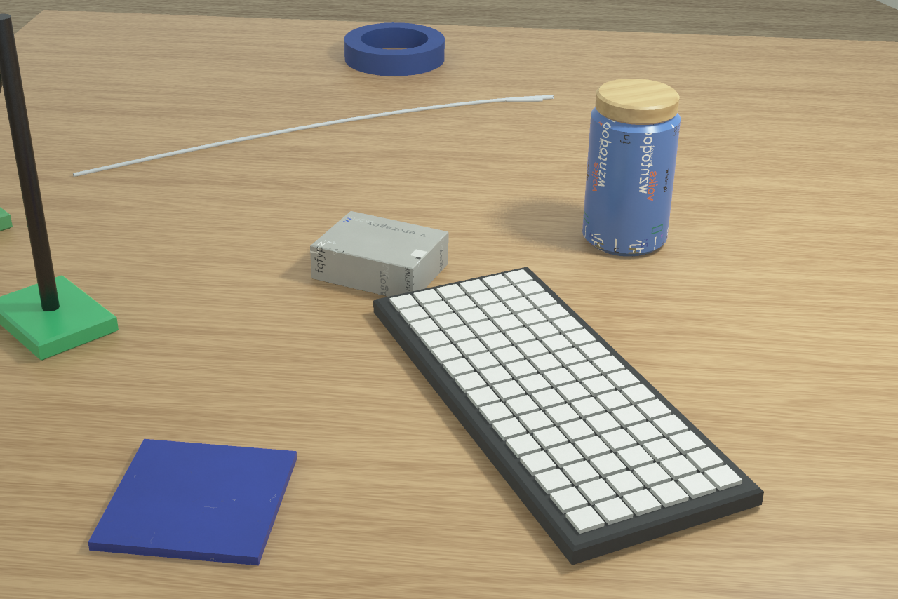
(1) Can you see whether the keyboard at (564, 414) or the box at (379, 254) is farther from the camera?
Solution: I'd go with the box.
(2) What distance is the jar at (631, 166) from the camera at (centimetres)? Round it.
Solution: About 98 centimetres.
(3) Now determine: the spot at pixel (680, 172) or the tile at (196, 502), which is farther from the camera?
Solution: The spot at pixel (680, 172) is further.
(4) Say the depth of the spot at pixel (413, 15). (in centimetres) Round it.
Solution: 419 centimetres from the camera.
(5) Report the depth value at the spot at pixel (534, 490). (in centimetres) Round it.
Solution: Looks like 74 centimetres.
